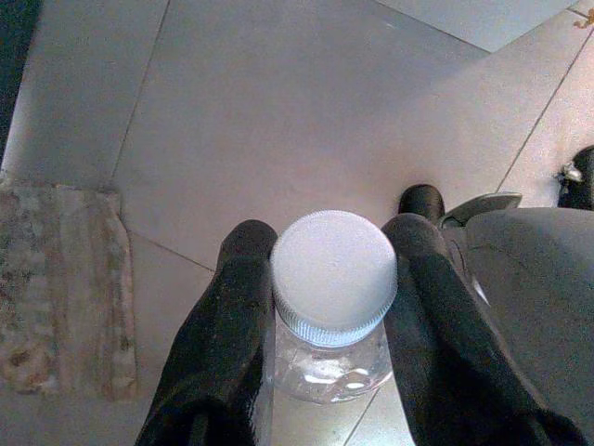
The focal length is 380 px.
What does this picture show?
A gripper with two dark fingers is holding a clear container with a white cap above a tiled floor.
Which one's nearer, the spot at pixel (320, 239) or the spot at pixel (330, 152)?
The spot at pixel (320, 239)
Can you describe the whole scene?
Two dark gripper fingers hold a clear container with a white ribbed cap, seen from above. Below is a pale tiled floor with a worn, patterned mat on the left. A grey object with dark parts near it is on the right.
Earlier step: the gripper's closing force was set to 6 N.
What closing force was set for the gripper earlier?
The closing force was set to 6 N.
Any idea how far the spot at pixel (363, 126) is from the patterned mat at (65, 289) (cm)?
Around 58.1cm
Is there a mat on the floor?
Yes, there is a worn mat on the floor at the left.
Work out how far the white ribbed cap at (334, 280) is from the camera's viewpoint. Give it in cm.
Around 8.0cm
Is distance camera to the patterned mat at (65, 289) smaller than 40cm? (Y/N)
N
